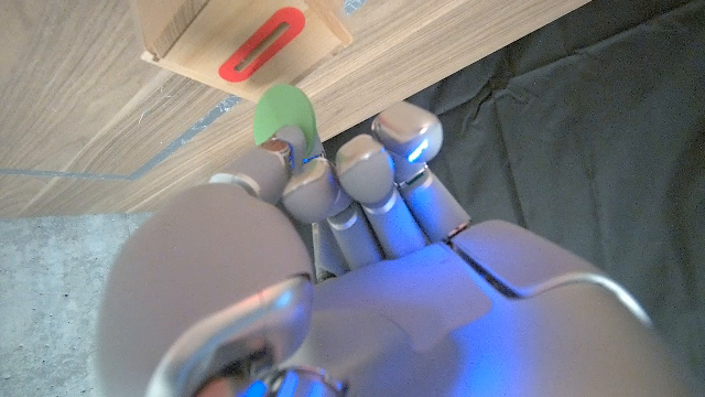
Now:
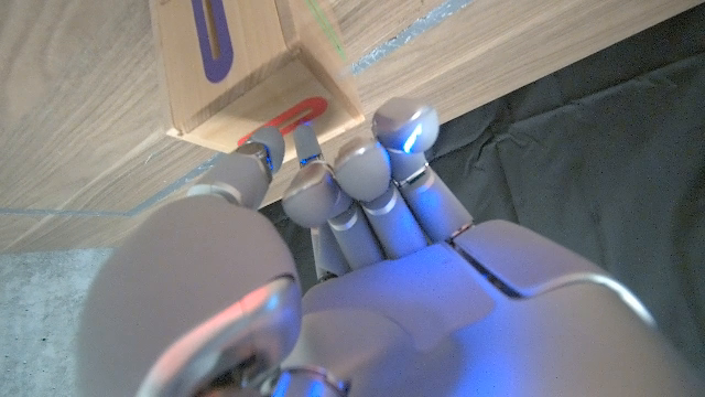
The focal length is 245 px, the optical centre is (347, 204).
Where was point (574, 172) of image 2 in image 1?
[573, 127]
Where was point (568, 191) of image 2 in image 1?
[566, 147]
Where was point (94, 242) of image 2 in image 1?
[102, 207]
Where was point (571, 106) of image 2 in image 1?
[575, 56]
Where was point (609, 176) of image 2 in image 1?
[609, 130]
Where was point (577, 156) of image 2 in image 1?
[578, 109]
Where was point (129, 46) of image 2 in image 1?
out of view
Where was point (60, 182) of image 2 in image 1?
[59, 141]
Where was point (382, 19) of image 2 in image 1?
out of view
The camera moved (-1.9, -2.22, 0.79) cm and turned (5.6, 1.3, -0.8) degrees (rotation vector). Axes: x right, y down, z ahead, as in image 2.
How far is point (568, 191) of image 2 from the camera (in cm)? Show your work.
In image 1: (566, 147)
Lens distortion: small
Corrected for the turn = (566, 147) rotated by (-5.6, -1.3, 0.8) degrees = (553, 176)
Shift in x = 553 - 568 = -15 px
Pixels from centre = 553 - 347 = 206 px
Depth = (focal length * move right - pixels from centre * move ahead) / shift = (245 * (-1.9) - 206 * 0.79) / (-15) = (-465.5 - 162.74) / (-15) = -628.24 / (-15) = 41.9 cm
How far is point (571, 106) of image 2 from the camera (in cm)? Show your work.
In image 1: (575, 56)
Lens distortion: small, but non-square pixels can throw off triangulation
Estimated depth ~ 42.0 cm
